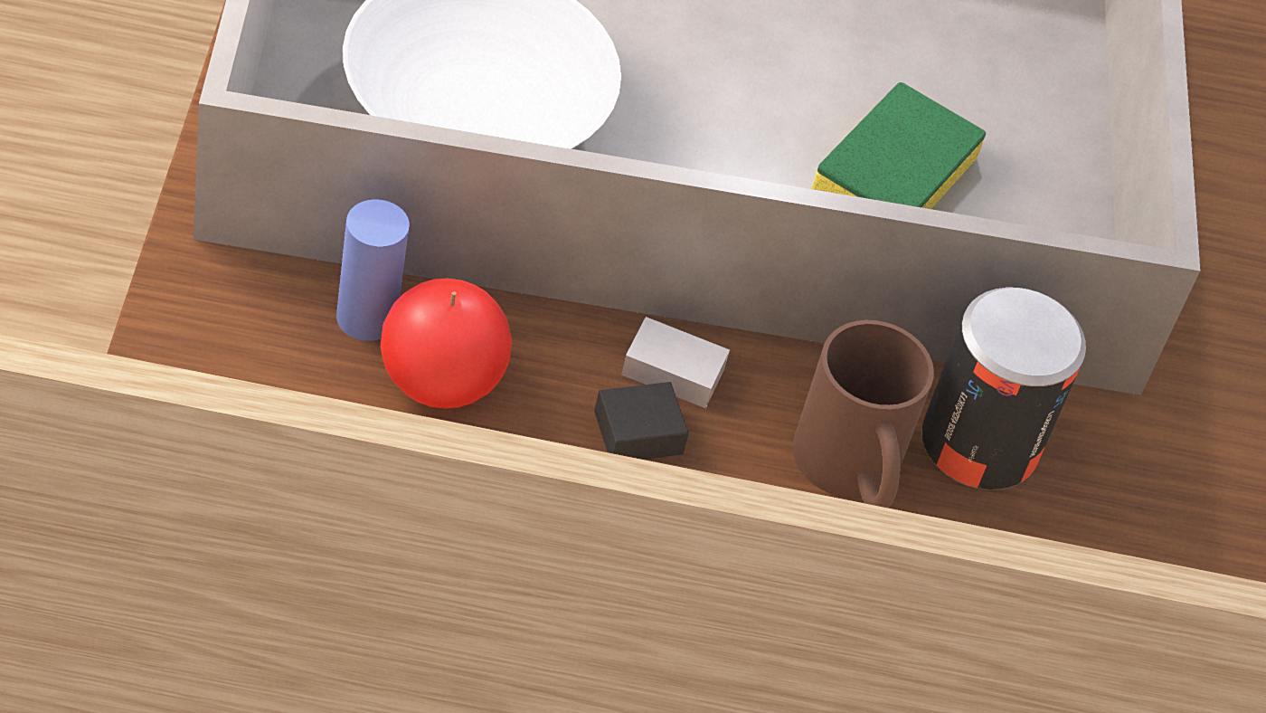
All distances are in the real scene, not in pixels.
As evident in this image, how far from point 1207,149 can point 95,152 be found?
127.1 centimetres

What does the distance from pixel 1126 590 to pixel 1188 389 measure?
0.525m

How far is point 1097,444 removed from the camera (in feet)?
5.484

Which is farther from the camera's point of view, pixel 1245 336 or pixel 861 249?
pixel 1245 336

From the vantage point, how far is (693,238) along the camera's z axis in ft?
5.337

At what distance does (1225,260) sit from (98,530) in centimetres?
83.7

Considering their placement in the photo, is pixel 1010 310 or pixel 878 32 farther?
pixel 878 32

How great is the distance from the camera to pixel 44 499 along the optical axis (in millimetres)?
1264

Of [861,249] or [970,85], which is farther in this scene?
[970,85]

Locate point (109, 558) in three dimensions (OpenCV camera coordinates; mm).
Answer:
(-250, 97, 1294)

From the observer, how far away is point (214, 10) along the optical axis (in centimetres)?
286.6

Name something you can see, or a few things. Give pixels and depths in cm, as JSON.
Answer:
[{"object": "mug", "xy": [856, 430], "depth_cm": 156.7}]

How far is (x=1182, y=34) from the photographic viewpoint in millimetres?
1743

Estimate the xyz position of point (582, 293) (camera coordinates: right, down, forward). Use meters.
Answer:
(-0.031, -0.039, 1.673)

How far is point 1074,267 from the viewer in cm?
161.8

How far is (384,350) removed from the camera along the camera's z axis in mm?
1581

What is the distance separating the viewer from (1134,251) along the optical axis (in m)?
1.613

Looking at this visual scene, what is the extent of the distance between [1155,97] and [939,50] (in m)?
0.189
